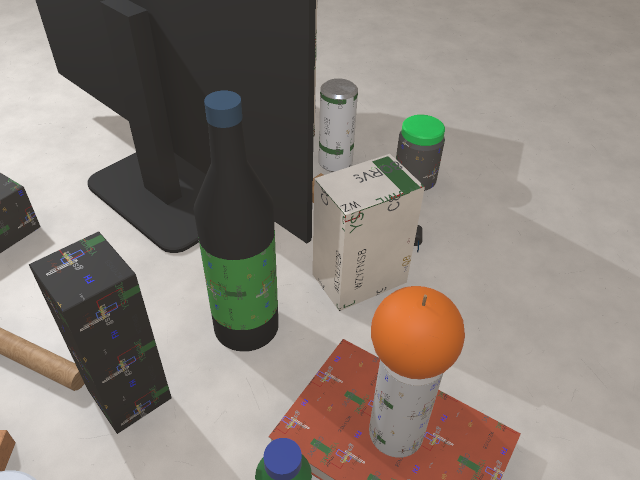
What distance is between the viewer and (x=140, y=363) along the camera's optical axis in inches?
21.98

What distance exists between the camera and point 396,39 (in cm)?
123.0

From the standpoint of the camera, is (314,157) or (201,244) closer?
(201,244)

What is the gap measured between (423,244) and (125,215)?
1.342 ft

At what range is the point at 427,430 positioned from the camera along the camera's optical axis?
58.4 cm

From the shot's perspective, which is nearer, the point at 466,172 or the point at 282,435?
the point at 282,435

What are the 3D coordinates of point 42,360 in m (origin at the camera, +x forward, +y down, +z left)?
(0.627, 0.127, 0.294)

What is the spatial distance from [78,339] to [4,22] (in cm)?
104.1

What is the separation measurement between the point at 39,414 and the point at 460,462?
0.426m

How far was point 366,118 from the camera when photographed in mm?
1016

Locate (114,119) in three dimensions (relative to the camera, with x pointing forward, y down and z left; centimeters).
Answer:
(99.7, -20.3, 34.6)

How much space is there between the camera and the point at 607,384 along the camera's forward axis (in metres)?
0.651

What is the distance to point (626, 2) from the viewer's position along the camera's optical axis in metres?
1.392

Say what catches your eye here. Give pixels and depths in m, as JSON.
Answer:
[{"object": "monitor", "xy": [173, 91], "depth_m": 0.710}, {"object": "can", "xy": [337, 124], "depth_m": 0.843}]

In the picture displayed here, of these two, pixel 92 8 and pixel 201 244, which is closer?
pixel 201 244

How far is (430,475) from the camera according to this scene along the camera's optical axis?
1.811ft

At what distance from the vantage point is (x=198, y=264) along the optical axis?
0.765 meters

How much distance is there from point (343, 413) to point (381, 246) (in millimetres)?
189
